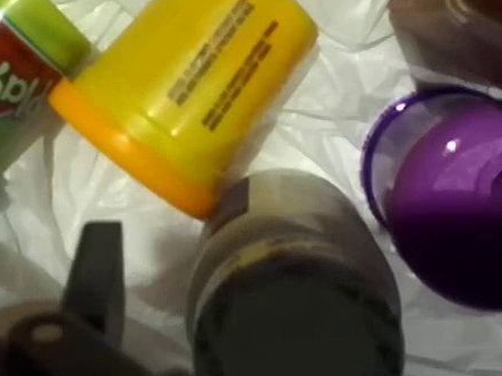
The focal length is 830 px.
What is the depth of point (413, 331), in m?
0.237
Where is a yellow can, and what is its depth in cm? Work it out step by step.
Location: (167, 103)
Opposite edges: (132, 23), (257, 122)
Size in the image = sqrt((257 - 132)^2 + (122 - 23)^2) = 159 px
Physical size: about 3.9 cm
Distance from the camera = focal length * physical size / size in the image = 830 * 3.9 / 159 = 20.4 cm
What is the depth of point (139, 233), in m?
0.241
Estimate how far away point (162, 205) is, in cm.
24.1
